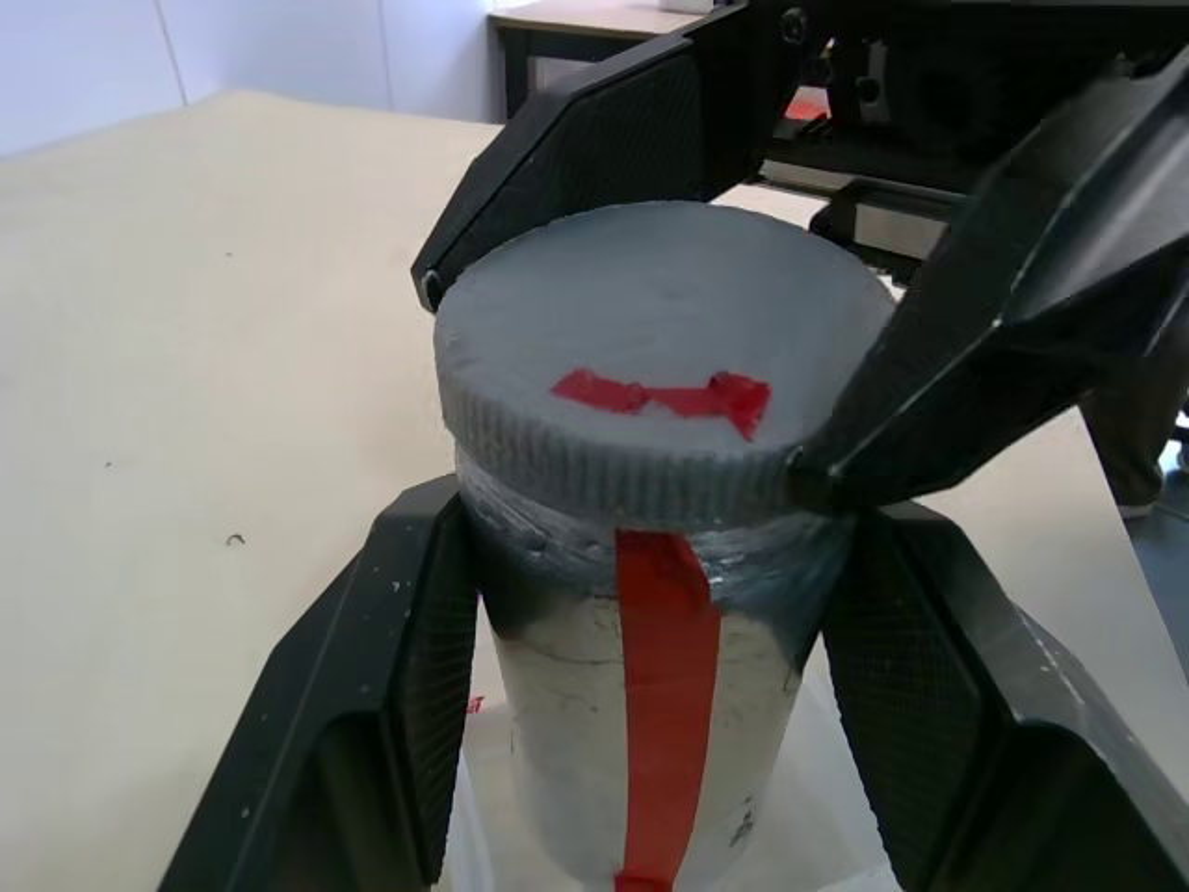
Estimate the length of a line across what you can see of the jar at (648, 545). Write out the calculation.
True size ≈ 3.9 cm
Endpoints: (470, 513), (834, 579)
Size in pixels = √((834 - 470)² + (579 - 513)²) = 370 px
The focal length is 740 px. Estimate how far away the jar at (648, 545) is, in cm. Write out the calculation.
Distance = focal length · true size / size in pixels = 740 · 3.9 / 370 = 7.8 cm
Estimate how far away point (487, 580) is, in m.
0.084
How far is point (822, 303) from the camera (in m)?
0.078
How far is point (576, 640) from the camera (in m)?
0.076
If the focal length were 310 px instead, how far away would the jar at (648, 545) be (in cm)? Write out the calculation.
Distance = focal length · true size / size in pixels = 310 · 3.9 / 370 = 3.3 cm
